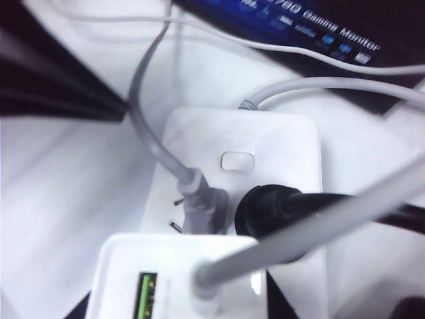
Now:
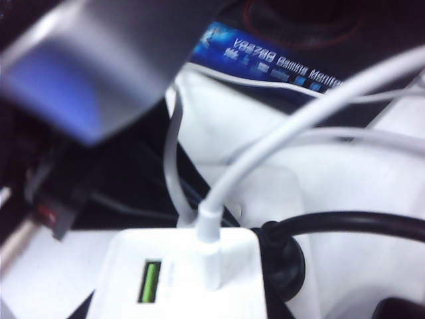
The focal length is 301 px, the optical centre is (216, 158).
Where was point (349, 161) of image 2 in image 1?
[378, 137]
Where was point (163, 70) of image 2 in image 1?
moved
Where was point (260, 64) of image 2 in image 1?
[283, 17]
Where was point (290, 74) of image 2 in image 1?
[317, 32]
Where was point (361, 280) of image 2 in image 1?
[380, 274]
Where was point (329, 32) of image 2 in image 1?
out of view
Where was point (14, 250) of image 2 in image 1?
out of view
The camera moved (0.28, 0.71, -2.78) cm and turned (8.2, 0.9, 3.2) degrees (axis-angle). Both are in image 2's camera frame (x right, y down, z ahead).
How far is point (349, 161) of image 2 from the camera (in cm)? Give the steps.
In image 1: (378, 137)
Lens distortion: small
Corrected for the turn = (378, 137) rotated by (-8.2, -0.9, -3.2) degrees = (371, 171)
Shift in x = 371 − 349 = 22 px
Pixels from centre = 371 − 216 = 155 px
Depth = (focal length × move right − pixels from centre × move ahead) / shift = (301 × 0.28 − 155 × (-2.78)) / 22 = (84.28 − (-430.9)) / 22 = 515.18 / 22 = 23.4 cm
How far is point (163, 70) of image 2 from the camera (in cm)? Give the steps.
In image 1: it moved, so can't triangulate
Depth by eye ≈ 6.1 cm
